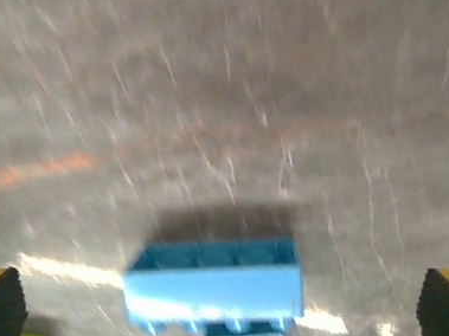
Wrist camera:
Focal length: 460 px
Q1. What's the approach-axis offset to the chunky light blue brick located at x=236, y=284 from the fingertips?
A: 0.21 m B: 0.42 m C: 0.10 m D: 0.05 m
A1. D

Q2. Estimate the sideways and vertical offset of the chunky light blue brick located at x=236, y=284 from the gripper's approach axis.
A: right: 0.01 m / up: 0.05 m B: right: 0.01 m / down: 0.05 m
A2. B

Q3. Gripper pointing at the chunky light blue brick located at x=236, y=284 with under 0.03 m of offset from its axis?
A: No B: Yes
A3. A

